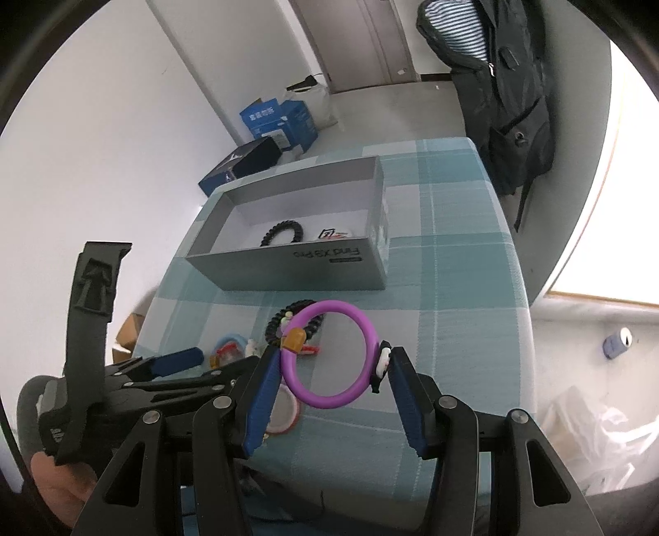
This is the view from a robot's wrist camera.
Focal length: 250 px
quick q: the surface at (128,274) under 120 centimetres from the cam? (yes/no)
yes

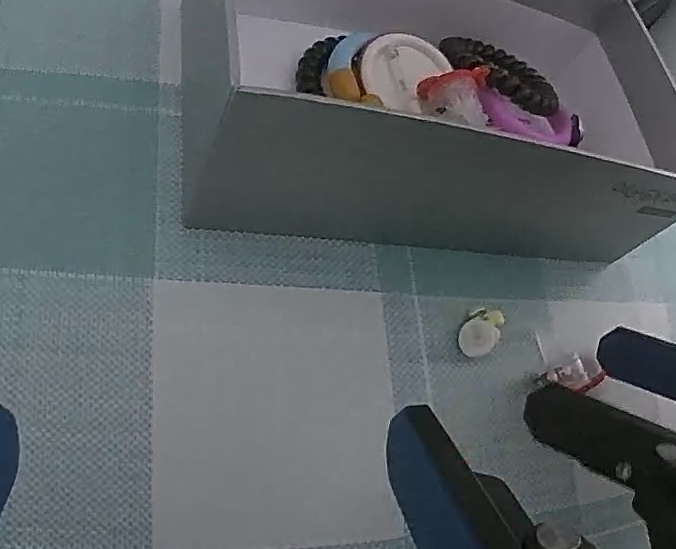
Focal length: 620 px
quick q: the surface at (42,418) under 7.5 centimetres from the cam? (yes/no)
no

